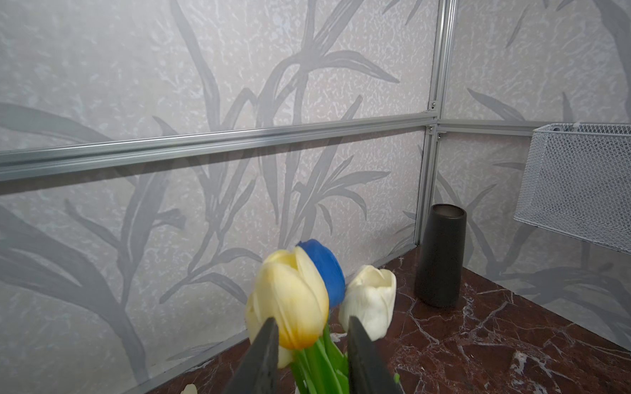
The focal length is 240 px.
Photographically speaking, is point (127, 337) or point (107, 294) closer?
point (107, 294)

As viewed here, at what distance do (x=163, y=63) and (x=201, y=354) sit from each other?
0.506 metres

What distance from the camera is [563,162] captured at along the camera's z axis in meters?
0.500

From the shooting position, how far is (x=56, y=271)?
342 millimetres

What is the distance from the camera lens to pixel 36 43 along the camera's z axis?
0.280 meters

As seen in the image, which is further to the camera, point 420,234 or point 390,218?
point 420,234

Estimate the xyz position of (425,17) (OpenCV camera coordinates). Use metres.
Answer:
(0.283, -0.434, 0.613)

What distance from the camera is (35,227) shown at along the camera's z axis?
318 mm

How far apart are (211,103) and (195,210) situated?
17.9cm

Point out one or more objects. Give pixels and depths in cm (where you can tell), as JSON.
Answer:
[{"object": "tall black vase", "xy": [441, 257], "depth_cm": 52.1}, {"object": "white flower", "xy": [371, 302]}]

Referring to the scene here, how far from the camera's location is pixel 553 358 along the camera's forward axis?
0.448 metres

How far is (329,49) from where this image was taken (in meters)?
0.495

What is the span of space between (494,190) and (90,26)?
2.812ft

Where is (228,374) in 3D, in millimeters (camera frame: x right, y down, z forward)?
(-160, 303, 437)

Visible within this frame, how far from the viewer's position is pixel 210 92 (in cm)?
39.4

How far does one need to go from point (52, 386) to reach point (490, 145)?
0.989 meters

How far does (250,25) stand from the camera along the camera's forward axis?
0.402 metres

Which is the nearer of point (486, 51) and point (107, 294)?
point (107, 294)
